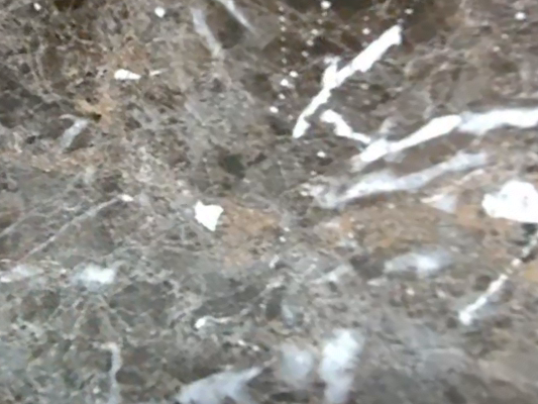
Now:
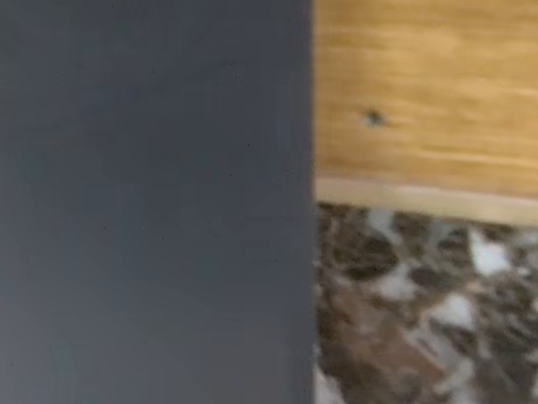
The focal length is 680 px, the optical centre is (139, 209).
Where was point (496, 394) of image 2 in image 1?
out of view
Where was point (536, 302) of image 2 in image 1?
out of view
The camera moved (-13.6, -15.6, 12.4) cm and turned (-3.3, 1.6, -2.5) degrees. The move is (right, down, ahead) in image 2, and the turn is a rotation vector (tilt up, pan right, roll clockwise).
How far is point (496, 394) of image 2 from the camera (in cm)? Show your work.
Same point in image 1: out of view, so can't triangulate
Depth: about 11.0 cm
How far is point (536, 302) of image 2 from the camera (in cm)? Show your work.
Same point in image 1: out of view, so can't triangulate
Depth: about 11.2 cm
